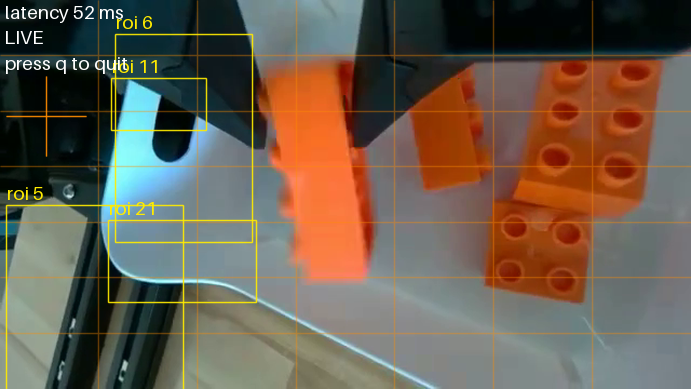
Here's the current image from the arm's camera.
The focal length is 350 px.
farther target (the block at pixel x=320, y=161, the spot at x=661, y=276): spot at x=661, y=276
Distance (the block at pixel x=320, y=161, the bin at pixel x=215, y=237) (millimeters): 95
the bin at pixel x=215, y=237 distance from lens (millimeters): 168
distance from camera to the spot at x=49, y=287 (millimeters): 279
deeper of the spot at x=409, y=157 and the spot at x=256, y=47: spot at x=256, y=47
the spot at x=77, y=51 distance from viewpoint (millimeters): 37
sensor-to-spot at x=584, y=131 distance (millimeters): 105
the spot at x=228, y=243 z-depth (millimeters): 171
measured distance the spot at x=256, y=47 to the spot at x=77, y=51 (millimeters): 177
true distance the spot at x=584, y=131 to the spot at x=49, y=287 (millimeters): 366
